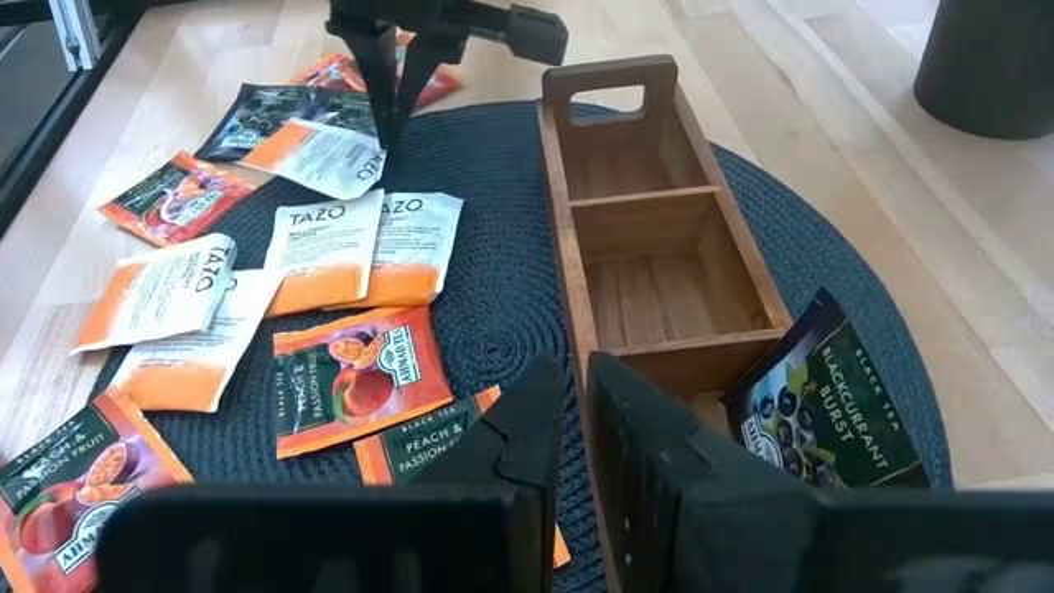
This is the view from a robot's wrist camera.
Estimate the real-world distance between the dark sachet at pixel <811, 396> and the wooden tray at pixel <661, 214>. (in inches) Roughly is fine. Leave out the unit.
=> 4
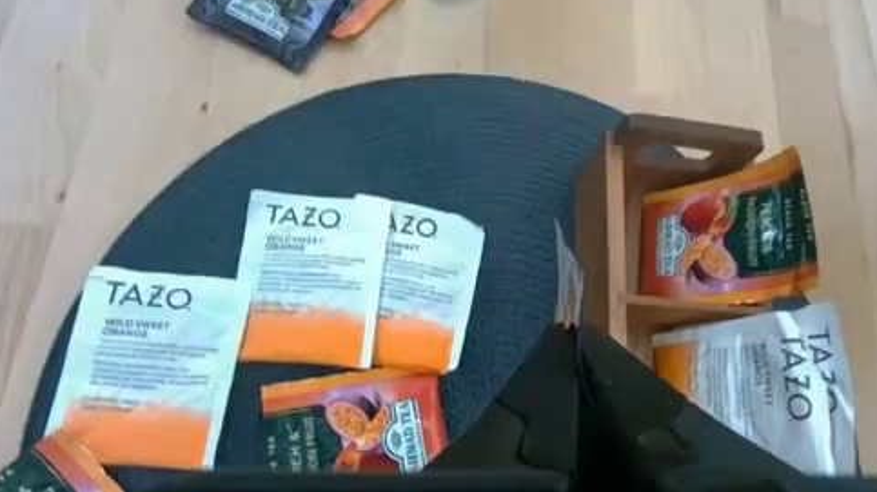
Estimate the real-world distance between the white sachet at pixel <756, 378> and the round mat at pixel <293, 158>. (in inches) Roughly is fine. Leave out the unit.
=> 9
